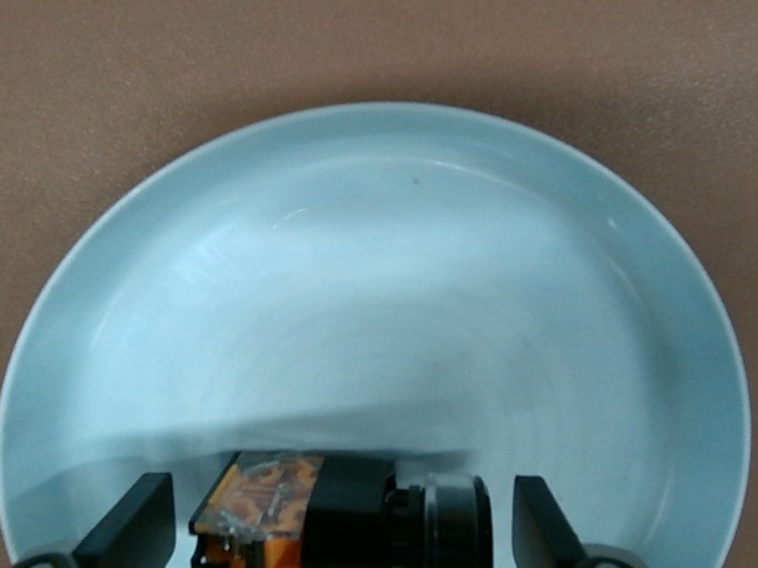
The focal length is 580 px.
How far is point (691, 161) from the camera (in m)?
0.15
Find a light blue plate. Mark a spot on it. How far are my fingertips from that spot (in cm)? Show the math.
Where the fingertips would meet: at (343, 506), depth ~ 16.4 cm
Light blue plate: at (419, 283), depth ~ 14.5 cm
Ahead = object depth - fingertip depth = 14.5 - 16.4 = -1.9 cm
Right of the fingertips ~ 2.0 cm
Down from the fingertips ~ -6.4 cm
Distance = sqrt(ahead**2 + right**2 + down**2) = sqrt((-1.9)**2 + 2.0**2 + (-6.4)**2) = 7.0 cm
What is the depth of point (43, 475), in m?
0.14
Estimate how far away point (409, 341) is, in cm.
14.8
